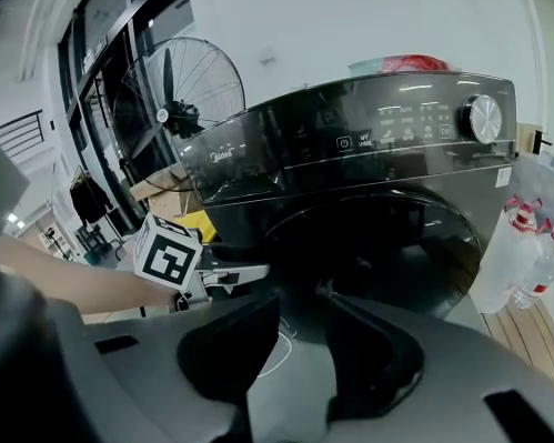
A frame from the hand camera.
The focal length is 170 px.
The camera is separated from point [331, 59] by 592 millimeters.
From the lens, point [289, 353] is about 625 millimeters away.
Comparing how far point [380, 172] and point [165, 151] are from the camera, the nearer is point [380, 172].
The depth of point [409, 137] is 147 millimeters.
Along the camera's viewing axis, point [291, 345] is 648 millimeters out.
